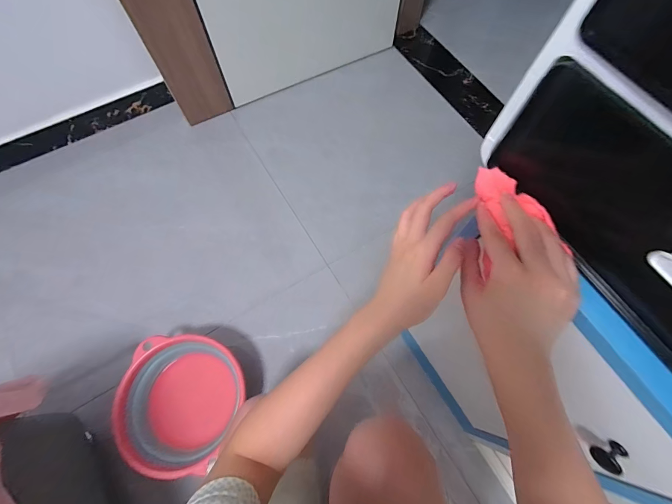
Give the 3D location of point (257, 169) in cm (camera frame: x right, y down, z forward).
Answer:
(-25.3, -26.6, 102.3)

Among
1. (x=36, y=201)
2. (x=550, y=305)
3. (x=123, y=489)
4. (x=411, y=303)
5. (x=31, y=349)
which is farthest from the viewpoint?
(x=36, y=201)

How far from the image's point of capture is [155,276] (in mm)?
993

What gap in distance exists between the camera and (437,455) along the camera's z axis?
735mm

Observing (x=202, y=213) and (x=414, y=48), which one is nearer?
(x=202, y=213)

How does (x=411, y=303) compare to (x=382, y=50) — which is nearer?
(x=411, y=303)

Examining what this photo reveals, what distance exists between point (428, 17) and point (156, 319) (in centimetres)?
142.7

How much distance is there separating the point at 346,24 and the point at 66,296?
1.22 m

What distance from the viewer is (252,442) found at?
32.3 centimetres

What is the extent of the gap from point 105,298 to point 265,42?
92.1 centimetres

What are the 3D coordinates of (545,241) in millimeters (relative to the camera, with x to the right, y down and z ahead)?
(166, -8, 252)

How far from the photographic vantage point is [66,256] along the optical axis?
993mm

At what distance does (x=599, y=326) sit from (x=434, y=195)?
17.5 centimetres

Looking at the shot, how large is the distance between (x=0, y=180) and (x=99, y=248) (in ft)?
1.24

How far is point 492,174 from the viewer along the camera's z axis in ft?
0.96

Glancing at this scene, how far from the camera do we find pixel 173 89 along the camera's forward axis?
0.93 meters

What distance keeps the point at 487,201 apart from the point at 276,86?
1036 millimetres

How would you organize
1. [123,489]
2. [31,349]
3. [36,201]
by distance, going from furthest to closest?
[36,201] → [31,349] → [123,489]

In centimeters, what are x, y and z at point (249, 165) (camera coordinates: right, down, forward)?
(-28.0, -27.9, 103.1)

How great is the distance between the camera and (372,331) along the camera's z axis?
30.1 cm

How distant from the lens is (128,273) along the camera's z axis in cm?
98.8

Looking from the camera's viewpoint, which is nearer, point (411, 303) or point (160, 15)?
point (411, 303)

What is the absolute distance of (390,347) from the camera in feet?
2.59
